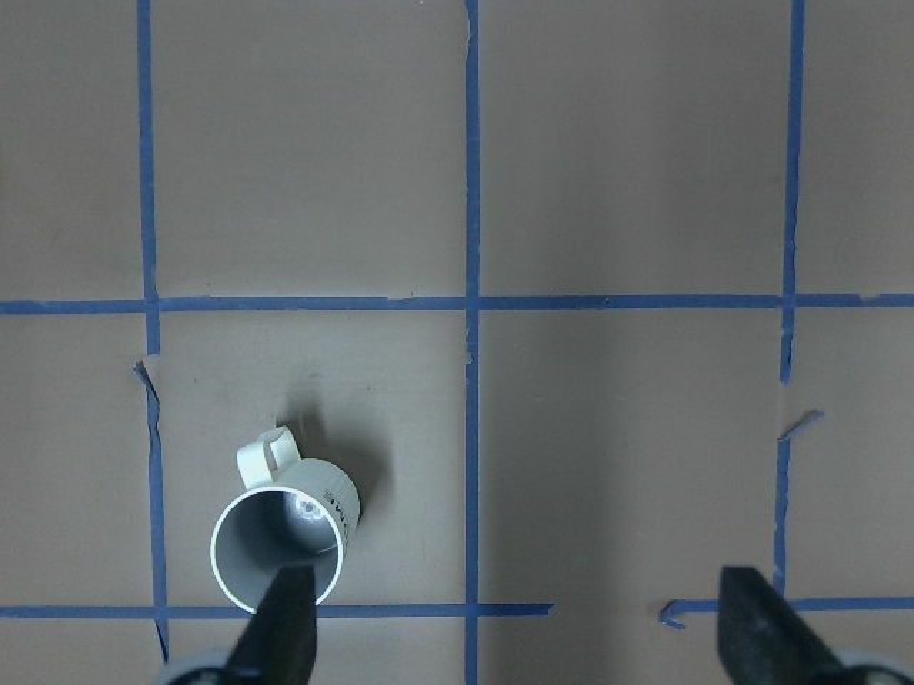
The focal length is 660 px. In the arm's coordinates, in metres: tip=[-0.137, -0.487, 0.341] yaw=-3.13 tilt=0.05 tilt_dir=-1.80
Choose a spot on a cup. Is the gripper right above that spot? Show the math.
Cup: at (296, 514)
Where the gripper would land: (472, 394)
Error right in the image ≈ -0.136 m
Error up in the image ≈ -0.089 m
Image right, in the arm's axes = (cos(yaw), sin(yaw)) = (cos(-3.13), sin(-3.13)) = (-1.000, -0.012)
Image up, in the arm's axes = (-sin(yaw), cos(yaw)) = (0.012, -1.000)
Move = error right · image right + error up · image up = -0.136 · (-1.000, -0.012) + (-0.089) · (0.012, -1.000) = (0.135, 0.091) m
Goal = tip + move = (-0.137, -0.487) + (0.135, 0.091) = (-0.002, -0.396) m
Distance to move = √(0.135² + 0.091²) = 0.163 m
Lined up (within 0.02 m)? 0.163 ≥ 0.02, so no
